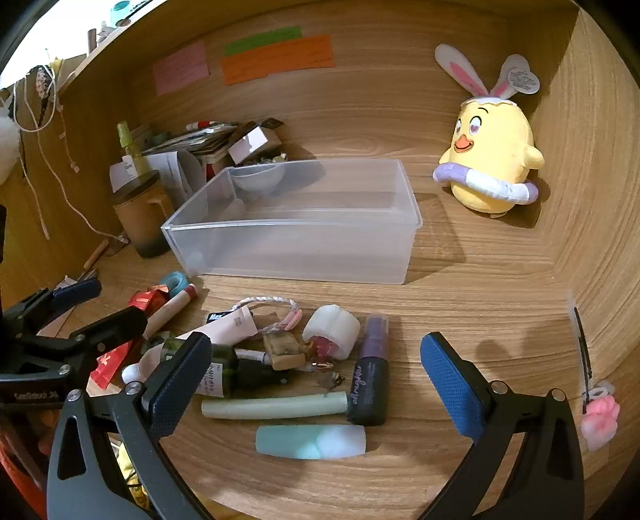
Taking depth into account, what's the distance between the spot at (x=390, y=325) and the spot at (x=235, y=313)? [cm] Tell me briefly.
approx 13.5 cm
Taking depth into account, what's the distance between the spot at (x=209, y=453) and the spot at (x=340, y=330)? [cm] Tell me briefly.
approx 13.9 cm
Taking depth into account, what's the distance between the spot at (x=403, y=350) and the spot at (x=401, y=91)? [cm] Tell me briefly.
approx 39.1 cm
